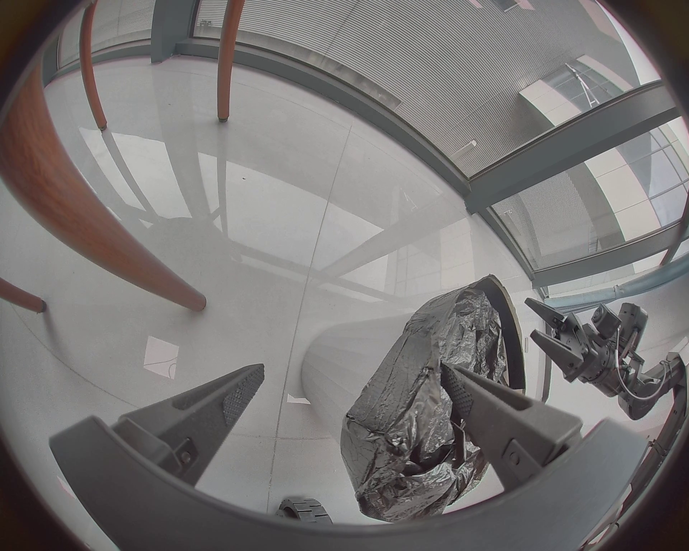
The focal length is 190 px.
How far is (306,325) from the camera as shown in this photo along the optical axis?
313mm

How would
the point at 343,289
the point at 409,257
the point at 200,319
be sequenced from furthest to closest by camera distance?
the point at 409,257
the point at 343,289
the point at 200,319

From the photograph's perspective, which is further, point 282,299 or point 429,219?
point 429,219

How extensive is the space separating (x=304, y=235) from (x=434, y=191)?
61.2 cm

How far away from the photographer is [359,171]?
470mm

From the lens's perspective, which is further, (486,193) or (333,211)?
(486,193)

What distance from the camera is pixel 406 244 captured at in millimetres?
501

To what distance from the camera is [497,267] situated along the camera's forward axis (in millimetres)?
878

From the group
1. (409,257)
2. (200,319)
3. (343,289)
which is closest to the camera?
(200,319)

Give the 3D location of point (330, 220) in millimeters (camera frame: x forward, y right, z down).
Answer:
(381, -31, -117)

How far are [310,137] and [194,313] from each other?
0.471m

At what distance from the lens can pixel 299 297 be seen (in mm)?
317

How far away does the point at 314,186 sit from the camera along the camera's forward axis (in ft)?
1.243

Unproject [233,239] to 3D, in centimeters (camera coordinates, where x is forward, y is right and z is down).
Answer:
(27.7, -18.5, -6.0)

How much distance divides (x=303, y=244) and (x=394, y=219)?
11.20 inches

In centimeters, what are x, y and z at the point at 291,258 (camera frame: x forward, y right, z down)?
(32.0, -9.4, -3.1)

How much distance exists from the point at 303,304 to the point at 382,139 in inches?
25.30

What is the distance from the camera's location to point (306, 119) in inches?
16.33

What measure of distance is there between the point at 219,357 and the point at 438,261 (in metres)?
0.619

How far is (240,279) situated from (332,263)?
171 millimetres

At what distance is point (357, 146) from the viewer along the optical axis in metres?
0.494

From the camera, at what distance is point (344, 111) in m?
0.514

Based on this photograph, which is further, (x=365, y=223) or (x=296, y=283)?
(x=365, y=223)
